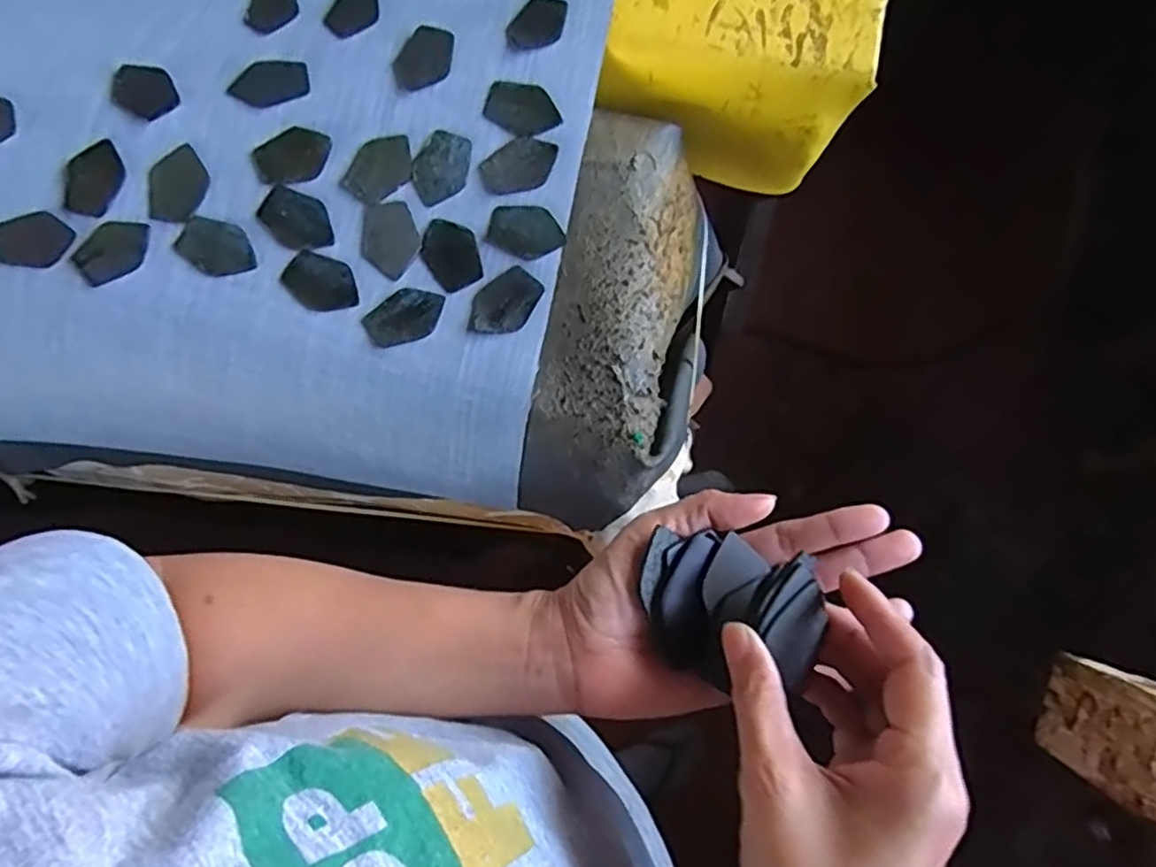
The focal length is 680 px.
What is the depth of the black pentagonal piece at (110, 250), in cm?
45.9
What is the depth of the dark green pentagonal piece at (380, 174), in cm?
47.2
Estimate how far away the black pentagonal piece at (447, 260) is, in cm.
47.0
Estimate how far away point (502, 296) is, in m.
0.459
